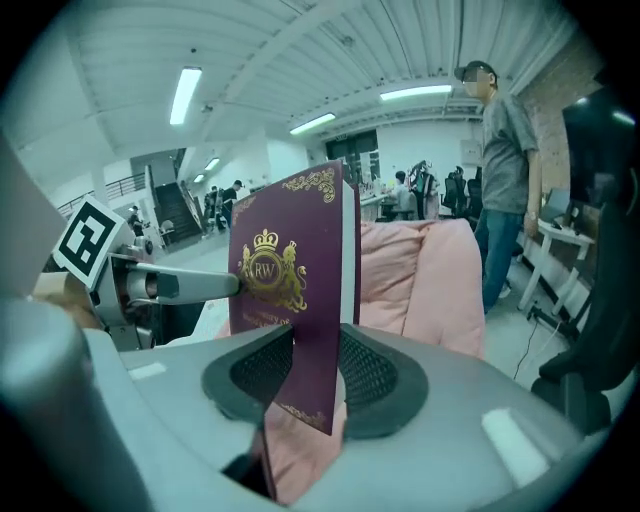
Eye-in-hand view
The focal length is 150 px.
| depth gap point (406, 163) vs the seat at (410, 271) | 3.10m. |
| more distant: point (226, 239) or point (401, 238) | Point (226, 239). |
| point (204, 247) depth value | 3.17m. |
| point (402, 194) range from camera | 1.59m. |
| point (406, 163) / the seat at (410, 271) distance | 4.51m. |
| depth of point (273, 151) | 3.23m. |
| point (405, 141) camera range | 3.21m. |
